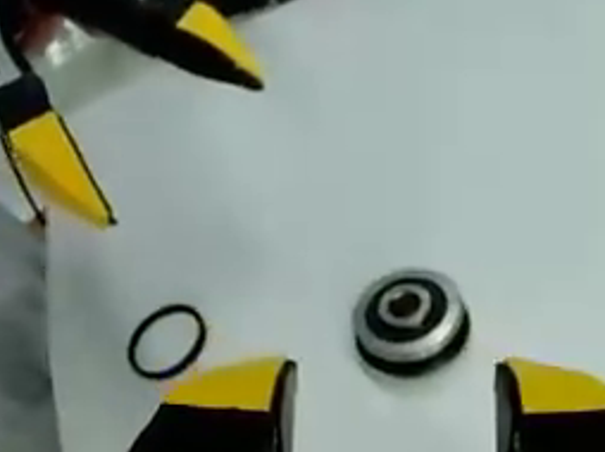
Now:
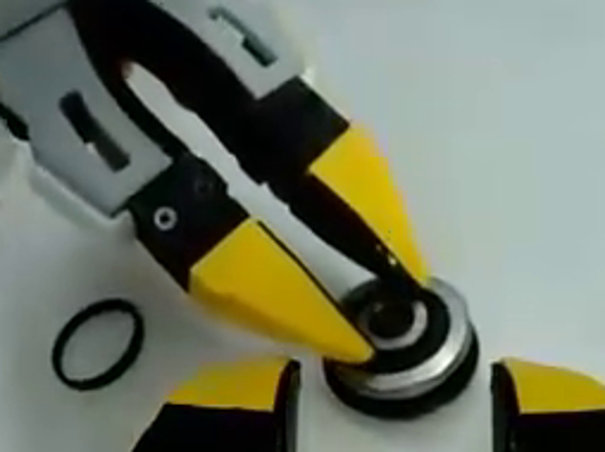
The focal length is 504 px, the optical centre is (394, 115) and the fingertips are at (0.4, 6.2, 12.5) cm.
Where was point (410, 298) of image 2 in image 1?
[414, 286]
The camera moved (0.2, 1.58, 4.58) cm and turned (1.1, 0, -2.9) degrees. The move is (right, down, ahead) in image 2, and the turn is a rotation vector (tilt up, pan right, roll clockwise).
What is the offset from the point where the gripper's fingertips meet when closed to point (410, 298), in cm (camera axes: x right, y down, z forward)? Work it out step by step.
Match in image 1: (414, 286)
Lens distortion: small
With the camera's turn undone = (414, 286) rotated by (-1.1, 0, 2.9) degrees = (405, 298)
Disparity in x = 405 - 410 = -5 px, too small to triangulate
Estimated depth ~ 13.3 cm
Right of the camera ~ 0.5 cm
Down from the camera ~ 5.1 cm
Offset = (right, down, depth) - fingertips = (0.5, 5.1, 13.3) - (0.4, 6.2, 12.5) = (0.1, -1.1, 0.8) cm
If I closed now, would that point be between the fingertips? maybe
